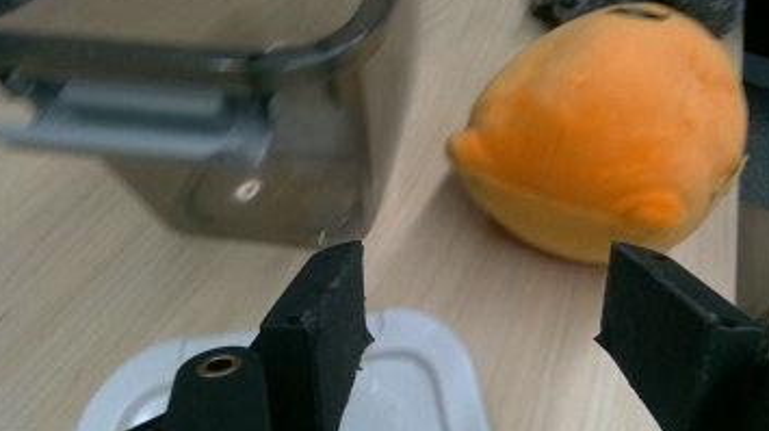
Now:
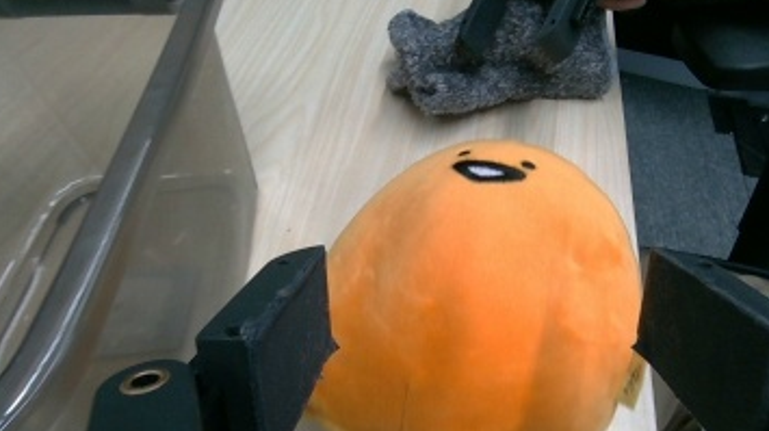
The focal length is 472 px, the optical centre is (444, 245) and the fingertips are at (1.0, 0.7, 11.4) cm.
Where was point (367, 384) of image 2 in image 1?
[527, 135]
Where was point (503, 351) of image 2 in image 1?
[635, 119]
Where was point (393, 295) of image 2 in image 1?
[555, 78]
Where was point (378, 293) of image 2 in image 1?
[542, 79]
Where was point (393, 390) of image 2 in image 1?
[548, 138]
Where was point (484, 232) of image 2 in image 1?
[630, 43]
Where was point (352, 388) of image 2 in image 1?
[514, 142]
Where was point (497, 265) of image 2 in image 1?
[638, 63]
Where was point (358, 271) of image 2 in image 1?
[526, 72]
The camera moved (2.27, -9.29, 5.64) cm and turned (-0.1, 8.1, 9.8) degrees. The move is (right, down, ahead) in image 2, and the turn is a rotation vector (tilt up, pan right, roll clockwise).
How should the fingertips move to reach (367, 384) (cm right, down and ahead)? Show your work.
In image 1: (527, 135)
Lens distortion: small
Without the rotation = (527, 135) rotated by (0.1, -8.1, -9.8) degrees = (440, 129)
Parallax in y = 129 - 384 = -255 px
Pixels from centre = 129 - 245 = -116 px
Depth = (focal length * move down - pixels from centre * move ahead) / parallax = (472 * (-9.29) - (-116) * 5.64) / (-255) = (-4384.88 - (-654.24)) / (-255) = -3730.64 / (-255) = 14.6 cm
Right of the camera = (x - centre x) * depth / focal length = (367 - 444) * 14.6 / 472 = -2.4 cm
Down from the camera = (y - centre y) * depth / focal length = (384 - 245) * 14.6 / 472 = 4.3 cm
Offset = (right, down, depth) - fingertips = (-2.4, 4.3, 14.6) - (1.0, 0.7, 11.4) = (-3.4, 3.6, 3.2) cm
Between the fingers? no
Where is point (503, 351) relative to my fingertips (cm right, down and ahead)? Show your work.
In image 1: (635, 119)
Lens distortion: small
Without the rotation = (635, 119) rotated by (0.1, -8.1, -9.8) degrees = (539, 100)
Parallax in y = 100 - 351 = -251 px
Pixels from centre = 100 - 245 = -145 px
Depth = (focal length * move down - pixels from centre * move ahead) / parallax = (472 * (-9.29) - (-145) * 5.64) / (-251) = (-4384.88 - (-817.8)) / (-251) = -3567.08 / (-251) = 14.2 cm
Right of the camera = (x - centre x) * depth / focal length = (503 - 444) * 14.2 / 472 = 1.8 cm
Down from the camera = (y - centre y) * depth / focal length = (351 - 245) * 14.2 / 472 = 3.2 cm
Offset = (right, down, depth) - fingertips = (1.8, 3.2, 14.2) - (1.0, 0.7, 11.4) = (0.8, 2.5, 2.8) cm
Between the fingers? no
